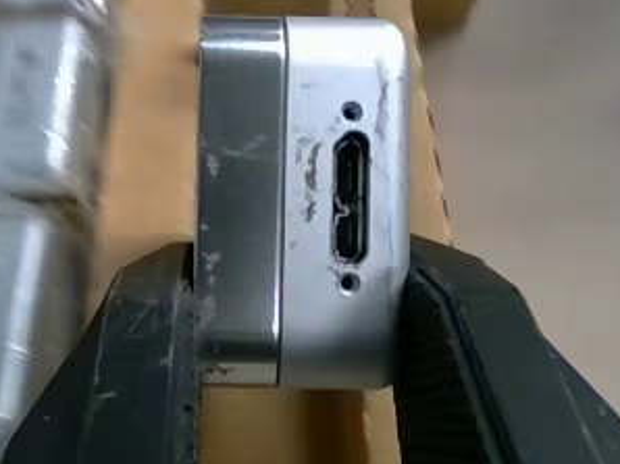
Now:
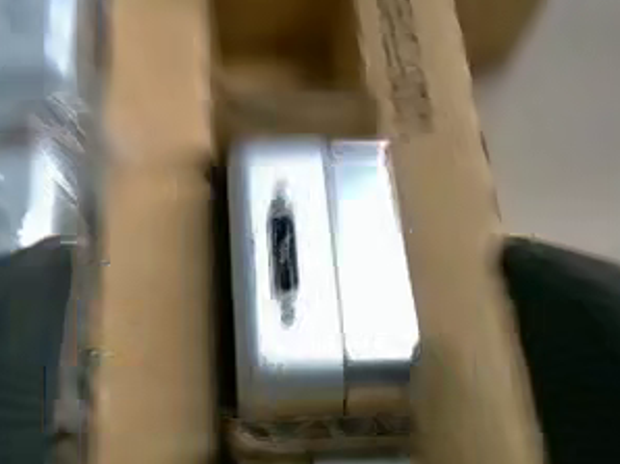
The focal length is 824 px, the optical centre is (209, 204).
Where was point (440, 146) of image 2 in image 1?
hidden
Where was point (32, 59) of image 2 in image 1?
out of view
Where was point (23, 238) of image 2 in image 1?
[54, 76]
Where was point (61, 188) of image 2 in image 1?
[85, 49]
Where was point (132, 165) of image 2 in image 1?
[140, 47]
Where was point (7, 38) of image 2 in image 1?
out of view
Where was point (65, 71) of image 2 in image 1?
out of view
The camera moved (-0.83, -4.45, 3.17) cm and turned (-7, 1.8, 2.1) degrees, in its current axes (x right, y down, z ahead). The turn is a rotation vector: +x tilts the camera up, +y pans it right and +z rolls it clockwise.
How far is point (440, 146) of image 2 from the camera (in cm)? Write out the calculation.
Same point in image 1: hidden, so can't triangulate
Depth by eye ≈ 12.8 cm
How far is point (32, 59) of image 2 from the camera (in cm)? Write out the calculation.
Same point in image 1: out of view, so can't triangulate
Depth by eye ≈ 12.6 cm
